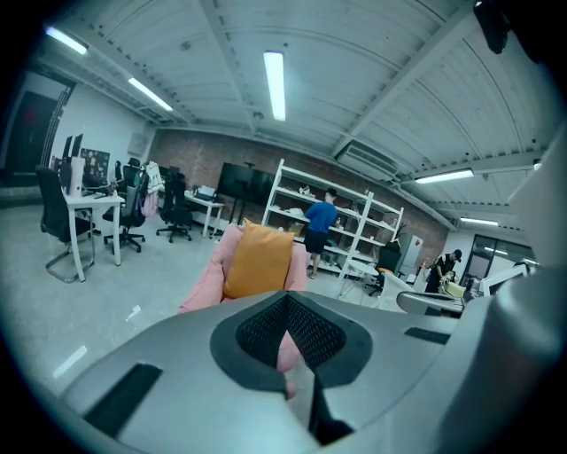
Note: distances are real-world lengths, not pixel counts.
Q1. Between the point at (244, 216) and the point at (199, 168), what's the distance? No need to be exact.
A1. 1.8 meters

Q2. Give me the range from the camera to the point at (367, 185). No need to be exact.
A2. 3.2 meters

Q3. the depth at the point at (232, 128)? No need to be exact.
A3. 2.9 meters

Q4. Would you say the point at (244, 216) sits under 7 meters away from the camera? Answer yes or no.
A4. yes

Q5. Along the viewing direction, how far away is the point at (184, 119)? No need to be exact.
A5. 2.5 meters

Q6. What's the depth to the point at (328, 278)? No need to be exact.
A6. 2.6 meters

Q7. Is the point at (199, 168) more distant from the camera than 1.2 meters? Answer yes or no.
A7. yes

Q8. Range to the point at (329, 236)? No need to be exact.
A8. 3.3 meters

